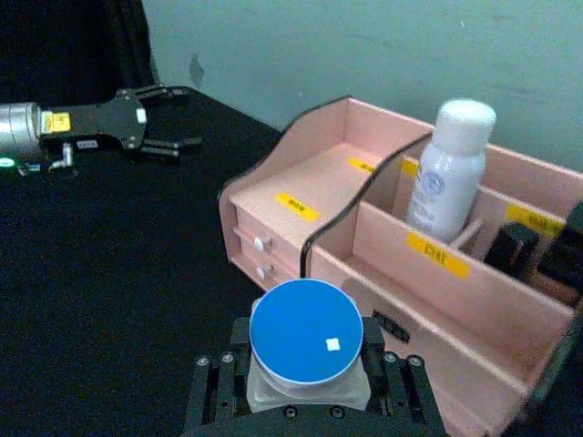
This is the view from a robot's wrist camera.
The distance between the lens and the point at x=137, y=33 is 35.0 inches.
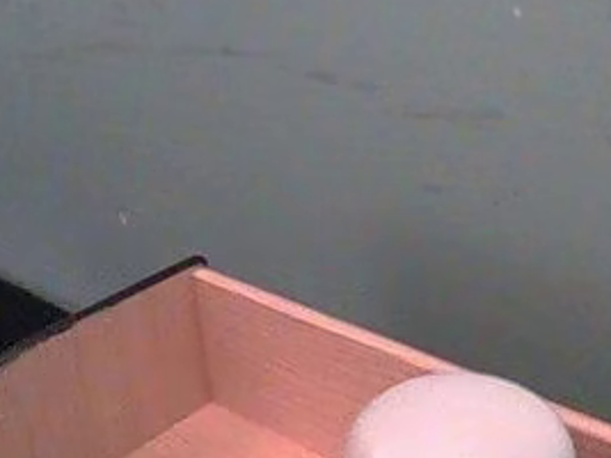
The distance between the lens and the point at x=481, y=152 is 12.4 inches.
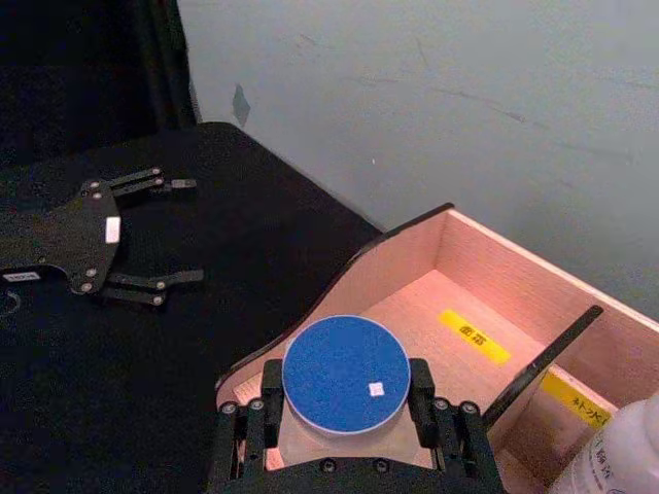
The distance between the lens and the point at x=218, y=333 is 14.6 inches.
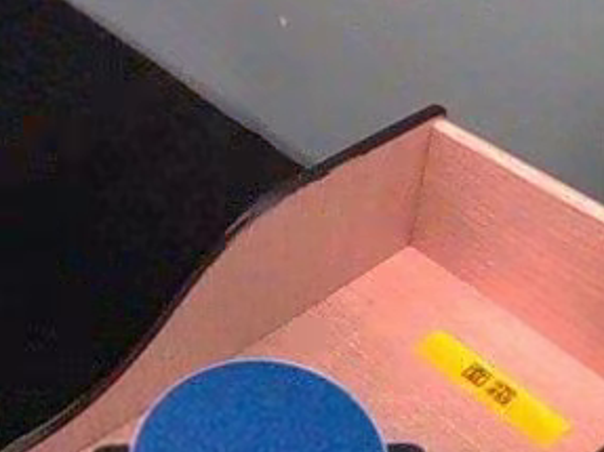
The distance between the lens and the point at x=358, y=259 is 11.3 inches.
